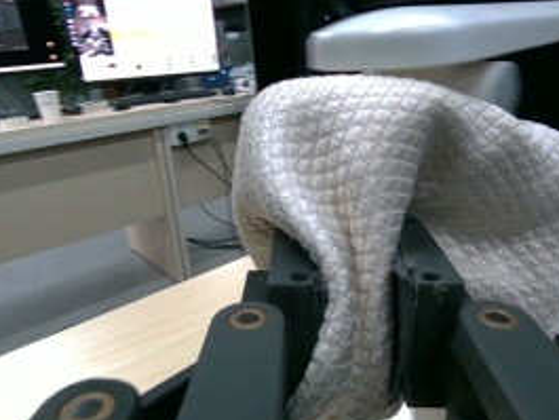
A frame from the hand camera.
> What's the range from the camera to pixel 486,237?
0.10 metres
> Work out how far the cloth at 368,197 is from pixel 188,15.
2.13 metres
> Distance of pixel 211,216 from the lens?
2.57 metres
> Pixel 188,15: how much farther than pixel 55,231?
0.37 metres
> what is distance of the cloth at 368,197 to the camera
0.08 metres
